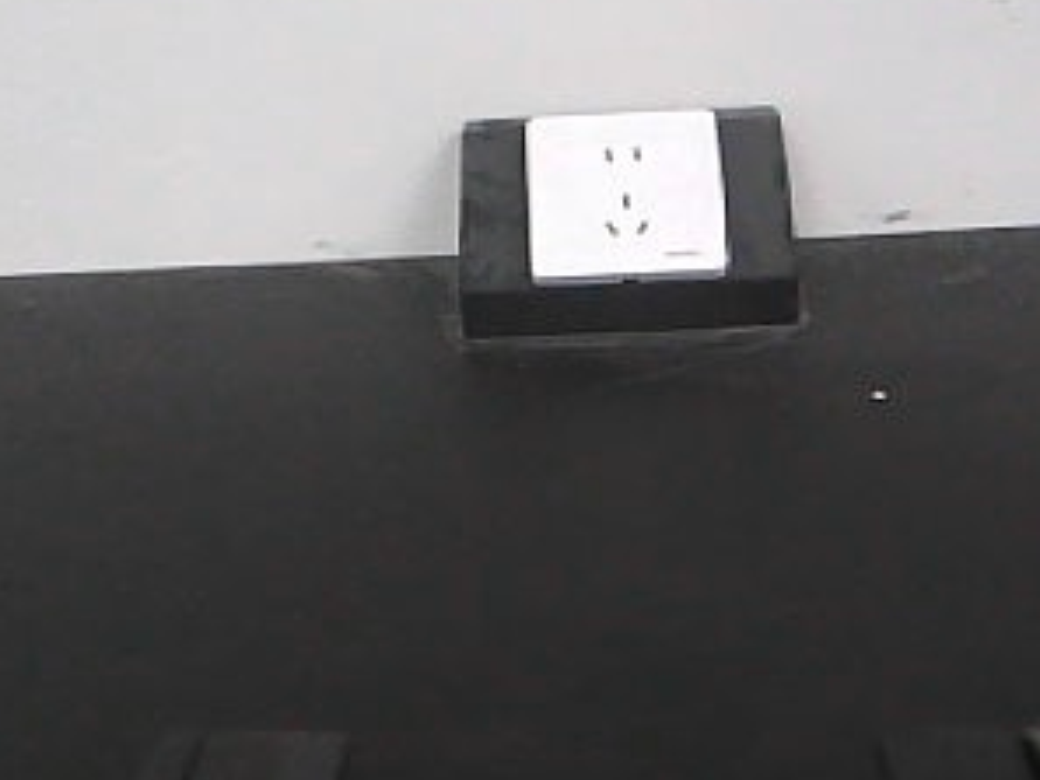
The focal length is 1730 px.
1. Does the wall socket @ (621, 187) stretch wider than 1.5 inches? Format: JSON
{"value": true}
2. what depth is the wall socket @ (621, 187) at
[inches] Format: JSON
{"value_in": 29.9}
